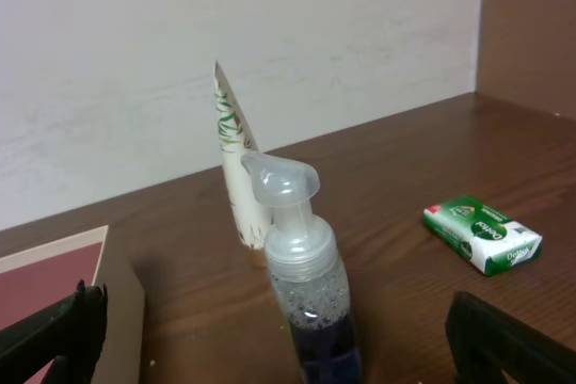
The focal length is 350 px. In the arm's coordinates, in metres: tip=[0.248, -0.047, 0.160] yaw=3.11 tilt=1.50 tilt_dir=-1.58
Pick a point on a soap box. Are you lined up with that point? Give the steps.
Soap box: at (490, 239)
Spot straight below the gripper: below the image
Gap right in the image ≈ 0.152 m
Gap up in the image ≈ 0.178 m
Image right, in the arm's axes = (cos(yaw), sin(yaw)) = (cos(3.11), sin(3.11)) = (-1.000, 0.032)
Image up, in the arm's axes = (-sin(yaw), cos(yaw)) = (-0.032, -1.000)
Move = gap right × image right + gap up × image up = 0.152 × (-1.000, 0.032) + 0.178 × (-0.032, -1.000) = (-0.158, -0.173) m
Target = tip + move = (0.248, -0.047) + (-0.158, -0.173) = (0.090, -0.220) m
Distance to move = √((-0.158)² + (-0.173)²) = 0.234 m
Lined up (within 0.02 m)? 0.234 ≥ 0.02, so no
